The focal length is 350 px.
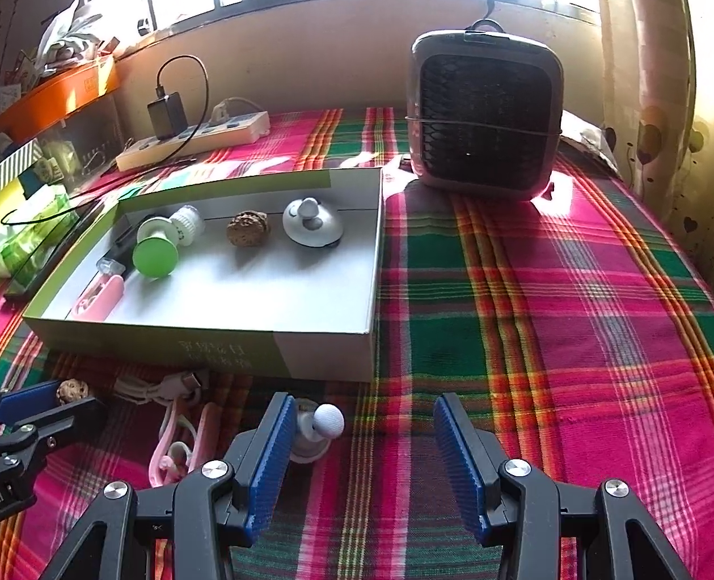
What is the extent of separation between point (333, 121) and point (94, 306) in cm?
38.7

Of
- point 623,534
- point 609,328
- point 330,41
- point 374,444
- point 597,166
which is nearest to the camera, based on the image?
point 623,534

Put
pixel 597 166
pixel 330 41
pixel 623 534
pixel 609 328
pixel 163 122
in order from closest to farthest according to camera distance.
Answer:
pixel 623 534 < pixel 609 328 < pixel 597 166 < pixel 163 122 < pixel 330 41

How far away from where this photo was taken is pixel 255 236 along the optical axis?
8.74 inches

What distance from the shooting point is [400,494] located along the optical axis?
116 mm

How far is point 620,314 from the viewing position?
166mm

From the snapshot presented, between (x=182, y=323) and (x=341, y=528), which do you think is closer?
(x=341, y=528)

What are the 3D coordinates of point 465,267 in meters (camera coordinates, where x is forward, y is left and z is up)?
(0.205, -0.066, 0.014)

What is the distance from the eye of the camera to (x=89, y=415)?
0.407 feet

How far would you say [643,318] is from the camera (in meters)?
0.163

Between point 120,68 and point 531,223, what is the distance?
0.751 m

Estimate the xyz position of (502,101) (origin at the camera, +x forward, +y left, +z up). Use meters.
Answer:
(0.201, -0.099, 0.132)

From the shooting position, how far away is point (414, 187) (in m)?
0.280

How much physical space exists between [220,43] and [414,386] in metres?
0.618

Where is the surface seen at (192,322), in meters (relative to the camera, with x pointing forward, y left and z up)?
(0.189, 0.097, -0.018)

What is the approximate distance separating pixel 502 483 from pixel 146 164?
0.564 meters

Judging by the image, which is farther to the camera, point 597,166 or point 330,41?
point 330,41

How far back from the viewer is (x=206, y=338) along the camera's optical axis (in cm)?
14.0

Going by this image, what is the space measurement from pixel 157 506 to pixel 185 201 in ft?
0.823

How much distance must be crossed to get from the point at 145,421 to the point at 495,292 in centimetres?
20.0

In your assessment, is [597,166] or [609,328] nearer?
[609,328]

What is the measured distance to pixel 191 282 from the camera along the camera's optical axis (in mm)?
215

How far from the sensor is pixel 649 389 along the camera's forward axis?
0.129m
